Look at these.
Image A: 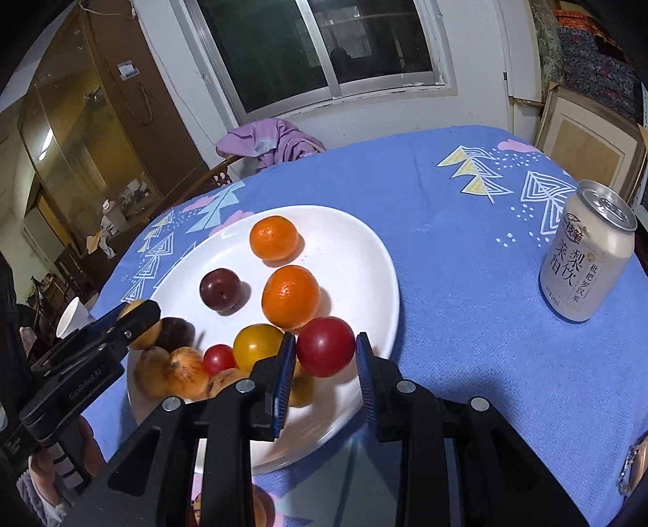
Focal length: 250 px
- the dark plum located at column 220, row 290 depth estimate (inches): 7.9
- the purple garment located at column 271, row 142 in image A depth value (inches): 33.4
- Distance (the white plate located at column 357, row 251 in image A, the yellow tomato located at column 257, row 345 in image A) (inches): 4.2
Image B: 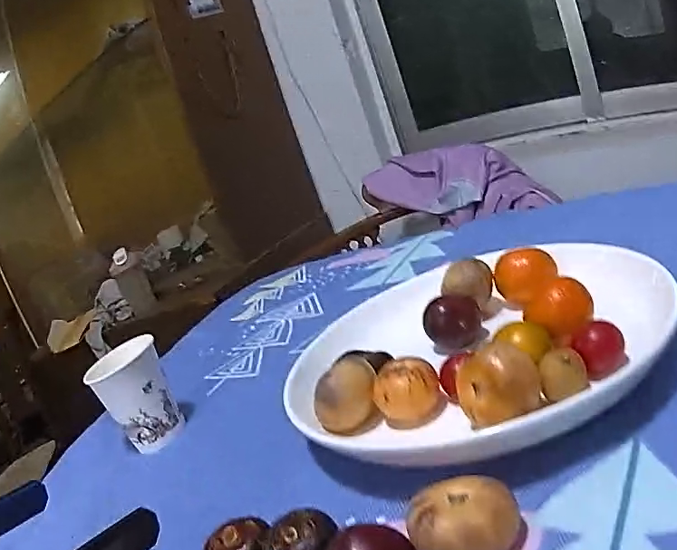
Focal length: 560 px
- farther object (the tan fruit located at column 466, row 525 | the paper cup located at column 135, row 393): paper cup
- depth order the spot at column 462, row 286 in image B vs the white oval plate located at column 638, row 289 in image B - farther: spot at column 462, row 286 in image B
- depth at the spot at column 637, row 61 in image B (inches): 50.0
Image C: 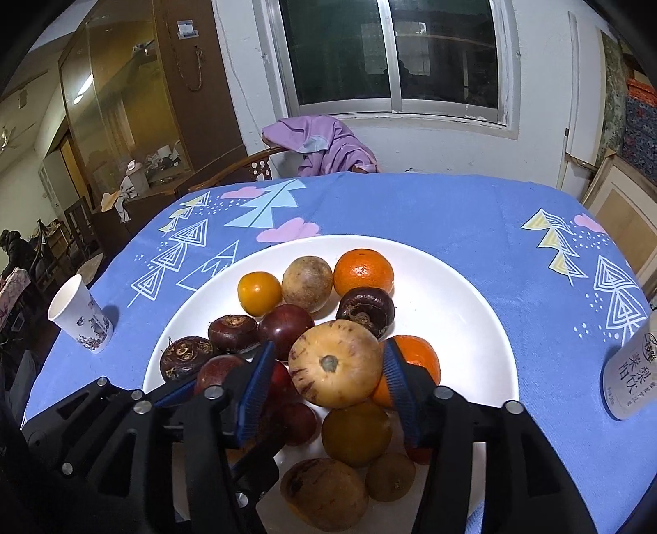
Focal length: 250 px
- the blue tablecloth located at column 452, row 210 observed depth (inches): 11.6
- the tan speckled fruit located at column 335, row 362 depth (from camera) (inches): 4.4
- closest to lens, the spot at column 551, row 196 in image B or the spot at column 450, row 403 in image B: spot at column 450, row 403 in image B
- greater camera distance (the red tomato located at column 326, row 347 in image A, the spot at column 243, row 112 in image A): spot at column 243, row 112 in image A
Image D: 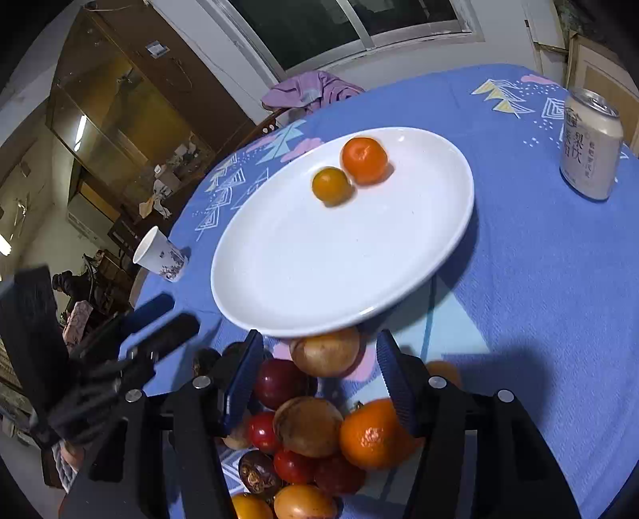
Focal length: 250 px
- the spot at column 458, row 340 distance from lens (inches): 5.3
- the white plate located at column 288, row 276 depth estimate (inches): 8.7
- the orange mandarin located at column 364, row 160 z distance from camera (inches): 8.3
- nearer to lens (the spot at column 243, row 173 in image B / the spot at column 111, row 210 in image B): spot at column 243, row 173 in image B
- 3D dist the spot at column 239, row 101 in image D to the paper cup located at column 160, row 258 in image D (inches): 51.0
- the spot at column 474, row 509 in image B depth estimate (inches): 7.8
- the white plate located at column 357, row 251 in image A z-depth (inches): 7.9
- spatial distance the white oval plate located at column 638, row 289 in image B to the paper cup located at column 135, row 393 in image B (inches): 15.5
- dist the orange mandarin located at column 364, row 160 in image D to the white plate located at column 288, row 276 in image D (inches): 5.1
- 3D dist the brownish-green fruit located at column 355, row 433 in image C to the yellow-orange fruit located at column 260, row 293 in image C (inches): 4.9
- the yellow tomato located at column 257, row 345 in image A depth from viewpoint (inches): 5.7
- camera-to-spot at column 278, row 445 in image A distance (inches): 4.8
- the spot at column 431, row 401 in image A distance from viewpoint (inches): 2.8
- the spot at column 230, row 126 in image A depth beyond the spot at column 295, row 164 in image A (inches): 27.5
